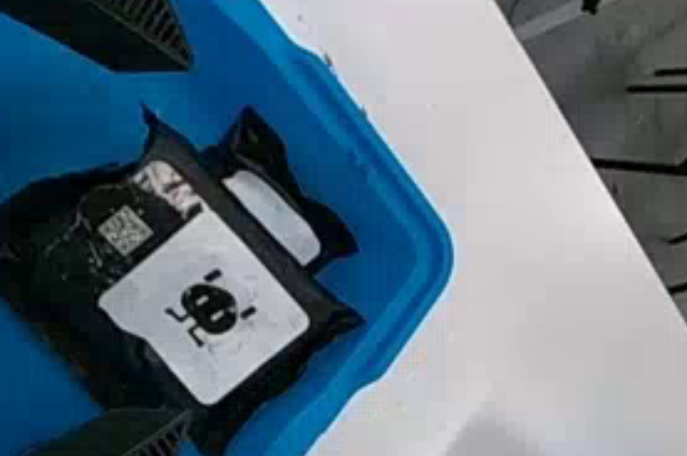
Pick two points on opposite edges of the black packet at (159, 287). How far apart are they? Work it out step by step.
Physical span ≈ 12.2 cm
Endpoints: (51, 178), (267, 397)
Apparent span = sqrt((267 - 51)^2 + (397 - 178)^2) = 308 px
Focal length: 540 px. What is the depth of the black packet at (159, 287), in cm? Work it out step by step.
Depth = focal length * physical span / apparent span = 540 * 12.2 / 308 = 21.4 cm
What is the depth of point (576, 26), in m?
1.621
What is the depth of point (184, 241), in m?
0.207
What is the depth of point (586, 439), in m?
0.433
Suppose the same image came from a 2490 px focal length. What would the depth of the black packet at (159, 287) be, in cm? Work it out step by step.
Depth = focal length * physical span / apparent span = 2490 * 12.2 / 308 = 98.6 cm
